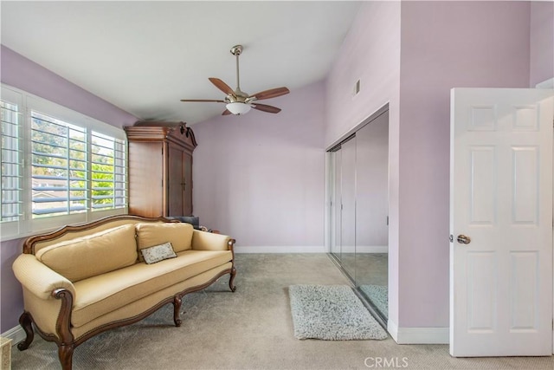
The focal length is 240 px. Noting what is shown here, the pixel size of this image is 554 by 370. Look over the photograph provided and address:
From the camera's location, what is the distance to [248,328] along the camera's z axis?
219cm

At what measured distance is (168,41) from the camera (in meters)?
2.30

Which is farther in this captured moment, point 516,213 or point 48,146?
point 48,146

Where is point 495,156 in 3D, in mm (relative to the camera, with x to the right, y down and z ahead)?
(1643, -215, 1831)

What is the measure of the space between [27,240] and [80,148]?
105 cm

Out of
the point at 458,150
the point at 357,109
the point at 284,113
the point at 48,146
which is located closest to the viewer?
the point at 458,150

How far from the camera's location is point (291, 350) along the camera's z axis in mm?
1905

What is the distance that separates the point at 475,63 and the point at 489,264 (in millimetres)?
1595

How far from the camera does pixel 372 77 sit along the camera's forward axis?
2473 mm

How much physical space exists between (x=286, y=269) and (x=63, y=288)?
275 centimetres

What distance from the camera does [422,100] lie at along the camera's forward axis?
6.48 feet

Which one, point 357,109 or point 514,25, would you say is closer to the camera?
point 514,25

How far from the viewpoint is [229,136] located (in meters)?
4.81

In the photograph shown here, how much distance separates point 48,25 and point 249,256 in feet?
12.6

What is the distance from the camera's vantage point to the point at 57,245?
206 cm

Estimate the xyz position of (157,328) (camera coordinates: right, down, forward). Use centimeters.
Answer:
(-108, 130, 220)

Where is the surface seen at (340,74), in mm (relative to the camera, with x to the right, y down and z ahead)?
(956, -1652, 3662)

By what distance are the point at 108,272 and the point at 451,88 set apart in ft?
11.1

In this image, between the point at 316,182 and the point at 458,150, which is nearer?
the point at 458,150

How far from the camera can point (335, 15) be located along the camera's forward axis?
282cm

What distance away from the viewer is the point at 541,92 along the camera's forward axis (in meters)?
1.80

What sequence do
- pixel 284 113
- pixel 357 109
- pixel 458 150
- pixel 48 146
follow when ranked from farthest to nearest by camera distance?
pixel 284 113
pixel 357 109
pixel 48 146
pixel 458 150

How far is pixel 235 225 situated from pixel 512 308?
3975mm
